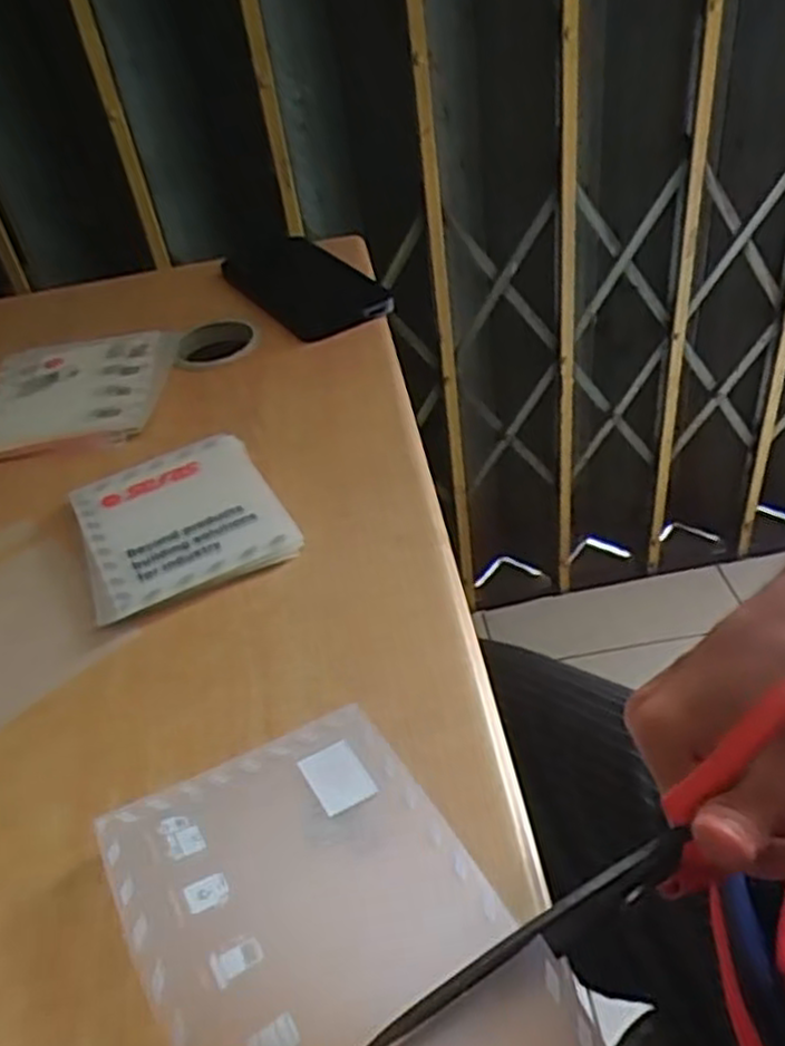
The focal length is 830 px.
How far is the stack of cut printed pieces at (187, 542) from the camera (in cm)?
43.2
